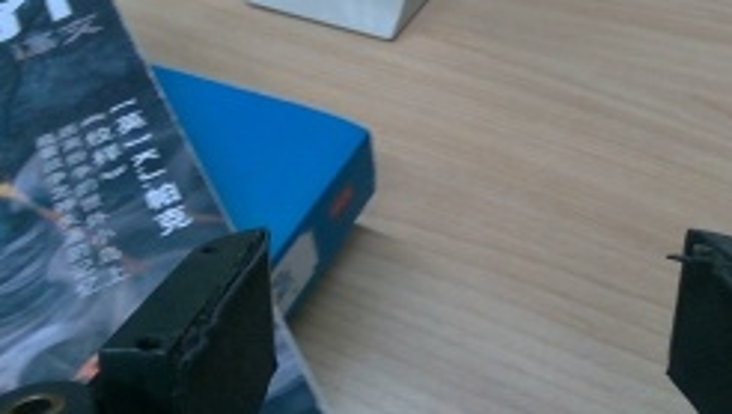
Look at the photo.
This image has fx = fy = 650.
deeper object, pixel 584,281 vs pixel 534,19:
pixel 534,19
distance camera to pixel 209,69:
0.29m
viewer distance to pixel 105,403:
0.07m
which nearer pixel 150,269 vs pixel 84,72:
pixel 150,269
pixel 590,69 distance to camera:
0.26m
